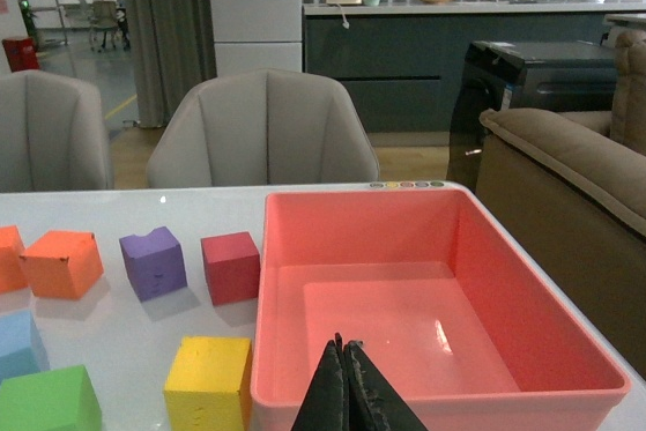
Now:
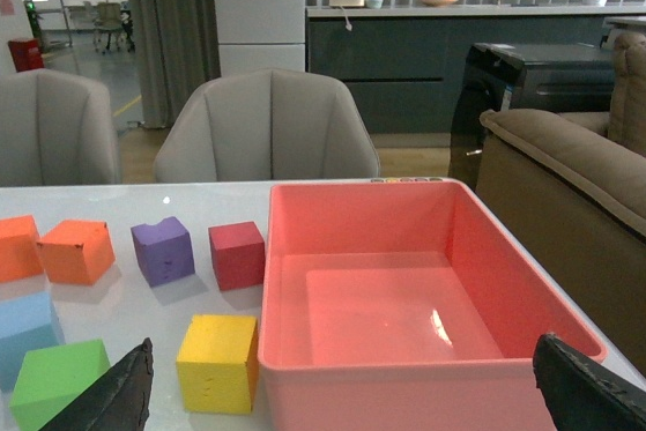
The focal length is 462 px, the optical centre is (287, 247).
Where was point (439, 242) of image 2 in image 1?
[442, 251]
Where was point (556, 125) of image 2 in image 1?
[558, 125]
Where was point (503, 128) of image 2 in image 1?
[503, 128]
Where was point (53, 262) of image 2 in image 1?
[38, 276]
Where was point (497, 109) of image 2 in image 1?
[497, 108]
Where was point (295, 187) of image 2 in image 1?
[290, 195]
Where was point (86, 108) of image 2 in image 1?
[76, 110]
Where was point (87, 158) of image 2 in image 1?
[77, 162]
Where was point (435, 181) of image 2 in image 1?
[437, 187]
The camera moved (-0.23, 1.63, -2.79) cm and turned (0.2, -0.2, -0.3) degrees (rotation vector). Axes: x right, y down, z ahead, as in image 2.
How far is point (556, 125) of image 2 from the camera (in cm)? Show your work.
In image 1: (558, 125)
Lens distortion: small
Without the rotation = (558, 125) rotated by (-0.2, 0.2, 0.3) degrees = (561, 128)
Parallax in x = 561 − 556 = 5 px, too small to triangulate
Depth by eye ≈ 140.3 cm
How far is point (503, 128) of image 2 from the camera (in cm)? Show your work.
In image 1: (503, 128)
Lens distortion: small
Without the rotation = (503, 128) rotated by (-0.2, 0.2, 0.3) degrees = (505, 131)
Parallax in y = 131 − 128 = 3 px, too small to triangulate
Depth by eye ≈ 159.9 cm
